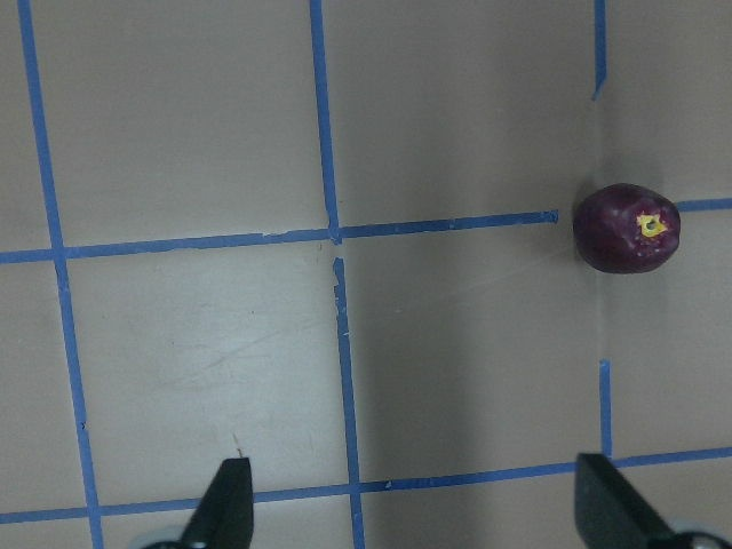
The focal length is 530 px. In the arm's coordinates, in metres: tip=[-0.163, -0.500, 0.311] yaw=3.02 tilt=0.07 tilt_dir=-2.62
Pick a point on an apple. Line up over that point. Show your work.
Apple: at (627, 228)
Spot straight below the gripper: (366, 315)
Error right in the picture: about 0.195 m
Error up in the picture: about 0.074 m
Picture right, in the arm's axes = (cos(yaw), sin(yaw)) = (cos(3.02), sin(3.02)) = (-0.993, 0.121)
Picture up, in the arm's axes = (-sin(yaw), cos(yaw)) = (-0.121, -0.993)
Move = error right * picture right + error up * picture up = 0.195 * (-0.993, 0.121) + 0.074 * (-0.121, -0.993) = (-0.203, -0.050) m
New position = tip + move = (-0.163, -0.500) + (-0.203, -0.050) = (-0.366, -0.550) m
Distance to move = sqrt((-0.203)^2 + (-0.050)^2) = 0.209 m
Lined up before moving (within 0.02 m)? 0.209 >= 0.02, so no
